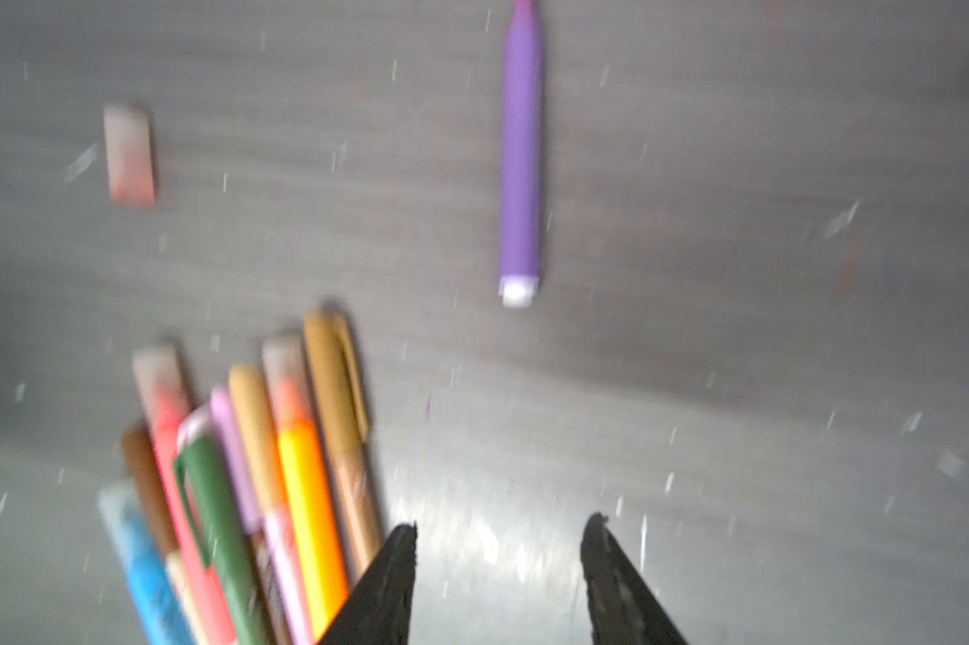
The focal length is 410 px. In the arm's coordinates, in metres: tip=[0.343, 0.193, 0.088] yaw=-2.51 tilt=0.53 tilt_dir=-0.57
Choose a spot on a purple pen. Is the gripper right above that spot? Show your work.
Purple pen: pixel (525, 41)
Spot straight below the gripper: (538, 444)
Error right in the picture ≈ -0.001 m
Error up in the picture ≈ 0.147 m
Picture right, in the arm's axes = (cos(yaw), sin(yaw)) = (cos(-2.51), sin(-2.51)) = (-0.807, -0.590)
Picture up, in the arm's axes = (-sin(yaw), cos(yaw)) = (0.590, -0.807)
Move = error right × picture right + error up × picture up = -0.001 × (-0.807, -0.590) + 0.147 × (0.590, -0.807) = (0.088, -0.118) m
New position = tip + move = (0.343, 0.193) + (0.088, -0.118) = (0.431, 0.075) m
Length of the move = √(0.088² + (-0.118)²) = 0.147 m
Lined up (within 0.02 m)? 0.147 ≥ 0.02, so no
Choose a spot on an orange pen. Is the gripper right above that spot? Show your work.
Orange pen: pixel (299, 445)
Spot straight below the gripper: (538, 444)
Error right in the picture ≈ -0.101 m
Error up in the picture ≈ -0.001 m
Picture right, in the arm's axes = (cos(yaw), sin(yaw)) = (cos(-2.51), sin(-2.51)) = (-0.807, -0.590)
Picture up, in the arm's axes = (-sin(yaw), cos(yaw)) = (0.590, -0.807)
Move = error right × picture right + error up × picture up = -0.101 × (-0.807, -0.590) + (-0.001) × (0.590, -0.807) = (0.081, 0.060) m
New position = tip + move = (0.343, 0.193) + (0.081, 0.060) = (0.424, 0.253) m
Length of the move = √(0.081² + 0.060²) = 0.101 m
Lined up (within 0.02 m)? 0.101 ≥ 0.02, so no
